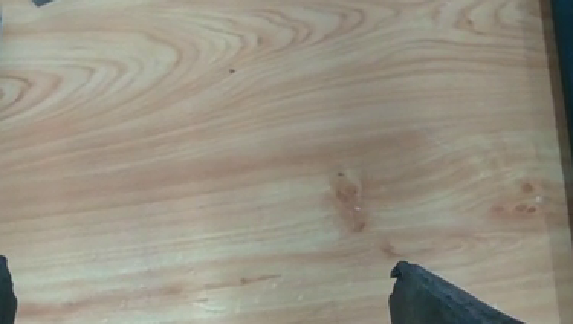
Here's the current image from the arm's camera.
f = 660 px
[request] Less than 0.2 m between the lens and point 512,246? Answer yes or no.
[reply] No
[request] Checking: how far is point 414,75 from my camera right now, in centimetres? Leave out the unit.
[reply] 36.3
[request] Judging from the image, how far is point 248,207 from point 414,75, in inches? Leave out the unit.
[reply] 4.4
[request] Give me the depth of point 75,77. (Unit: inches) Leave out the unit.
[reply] 14.0
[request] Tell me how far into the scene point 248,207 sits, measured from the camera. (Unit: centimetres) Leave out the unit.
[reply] 35.0
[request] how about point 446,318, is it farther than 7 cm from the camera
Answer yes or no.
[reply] Yes
